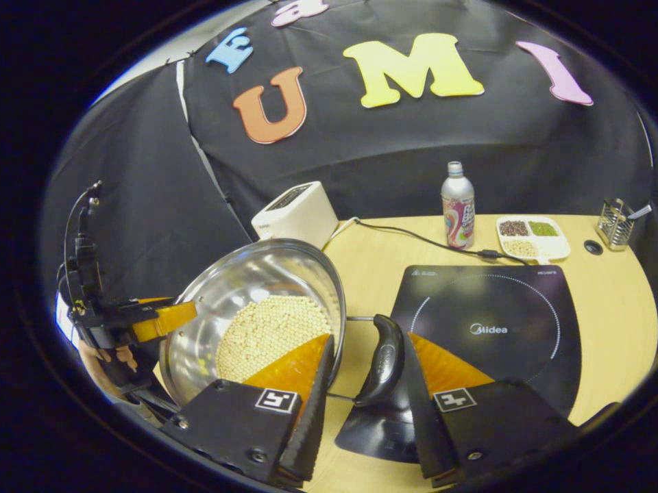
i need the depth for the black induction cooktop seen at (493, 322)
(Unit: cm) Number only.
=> 20.5
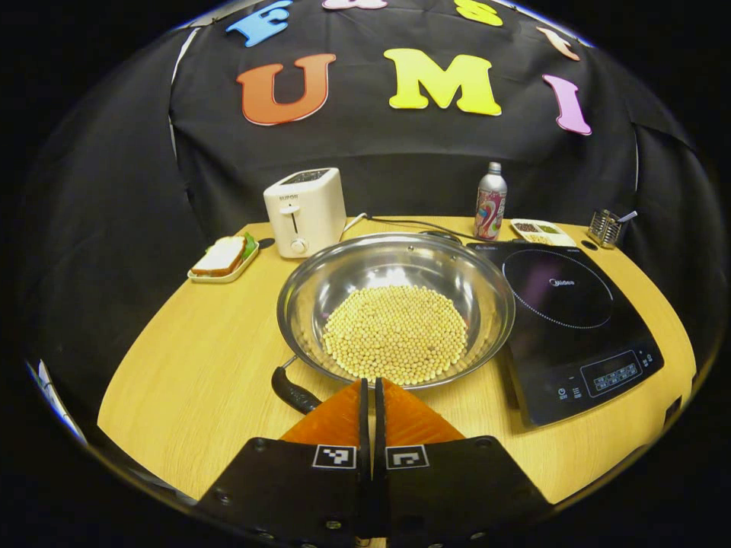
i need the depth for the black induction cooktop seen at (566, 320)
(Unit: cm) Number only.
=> 21.4
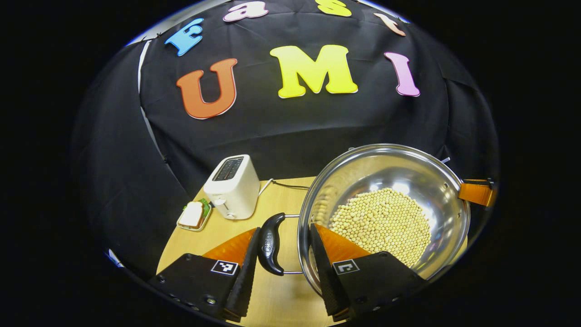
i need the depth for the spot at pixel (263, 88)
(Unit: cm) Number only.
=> 50.8
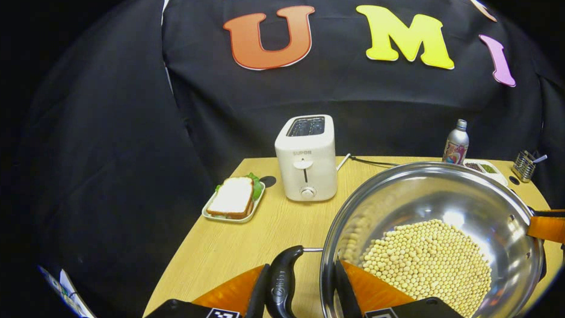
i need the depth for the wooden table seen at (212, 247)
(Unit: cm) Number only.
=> 33.7
